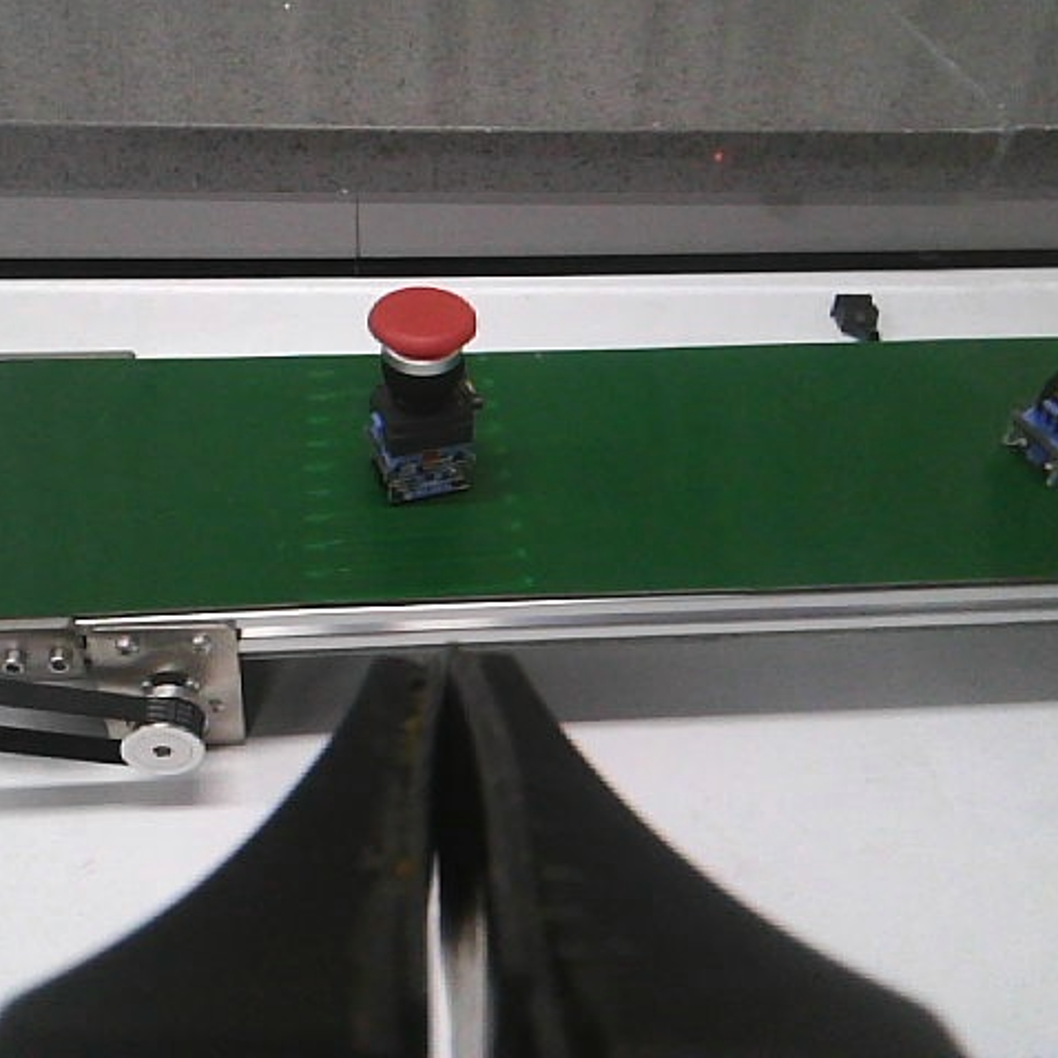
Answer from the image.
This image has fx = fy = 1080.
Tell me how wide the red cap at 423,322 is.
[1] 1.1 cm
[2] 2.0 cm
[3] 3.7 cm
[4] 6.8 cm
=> [3]
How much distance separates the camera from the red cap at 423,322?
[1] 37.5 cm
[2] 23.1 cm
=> [1]
